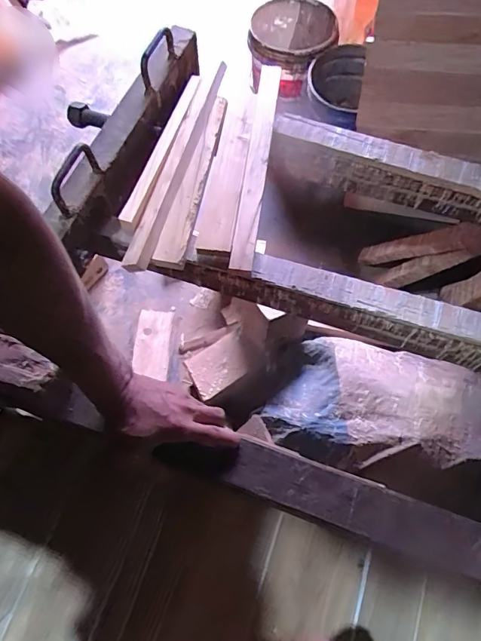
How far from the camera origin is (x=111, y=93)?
2063 mm

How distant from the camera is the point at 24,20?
2.12 meters

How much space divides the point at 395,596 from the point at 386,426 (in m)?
0.49

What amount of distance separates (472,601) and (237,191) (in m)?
0.70

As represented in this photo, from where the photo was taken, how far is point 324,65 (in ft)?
5.61

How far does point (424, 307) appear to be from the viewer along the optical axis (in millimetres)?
718

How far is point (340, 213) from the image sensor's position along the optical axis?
1.66 meters

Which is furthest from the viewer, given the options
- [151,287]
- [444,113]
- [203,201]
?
[151,287]

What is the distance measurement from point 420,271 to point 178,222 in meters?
0.86

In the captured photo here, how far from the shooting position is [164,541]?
577mm

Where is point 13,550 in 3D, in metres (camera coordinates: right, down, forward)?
(-0.290, 0.294, 0.561)

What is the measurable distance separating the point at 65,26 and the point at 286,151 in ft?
6.48

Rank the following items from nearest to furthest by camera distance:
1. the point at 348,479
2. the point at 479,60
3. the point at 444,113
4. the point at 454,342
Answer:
1. the point at 348,479
2. the point at 454,342
3. the point at 479,60
4. the point at 444,113

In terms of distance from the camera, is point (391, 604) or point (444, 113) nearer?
point (391, 604)

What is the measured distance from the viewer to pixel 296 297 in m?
0.76

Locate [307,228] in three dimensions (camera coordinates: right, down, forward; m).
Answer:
(0.259, -0.355, 1.689)

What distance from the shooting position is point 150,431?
1.593ft

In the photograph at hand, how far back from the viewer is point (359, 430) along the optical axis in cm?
100.6

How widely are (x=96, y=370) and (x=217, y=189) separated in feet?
1.57

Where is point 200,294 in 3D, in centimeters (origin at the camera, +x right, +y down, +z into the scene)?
(-13.8, -9.1, 153.2)

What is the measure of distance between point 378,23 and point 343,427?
41.37 inches

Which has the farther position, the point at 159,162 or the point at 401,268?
the point at 401,268
